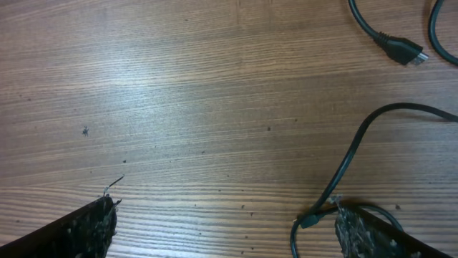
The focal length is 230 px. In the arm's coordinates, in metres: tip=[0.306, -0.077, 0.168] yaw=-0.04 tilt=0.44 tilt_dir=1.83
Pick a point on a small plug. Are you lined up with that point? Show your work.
Small plug: at (403, 50)
Where the gripper would land: (249, 153)
Gap right in the picture ≈ 0.161 m
Gap up in the picture ≈ 0.114 m
Picture right, in the arm's axes = (cos(yaw), sin(yaw)) = (cos(-0.04), sin(-0.04)) = (0.999, -0.040)
Picture up, in the arm's axes = (-sin(yaw), cos(yaw)) = (0.040, 0.999)
Move = gap right × picture right + gap up × picture up = 0.161 × (0.999, -0.040) + 0.114 × (0.040, 0.999) = (0.165, 0.107) m
Goal = tip + move = (0.306, -0.077) + (0.165, 0.107) = (0.471, 0.030) m
Length of the move = √(0.165² + 0.107²) = 0.197 m
Lined up (within 0.02 m)? 0.197 ≥ 0.02, so no
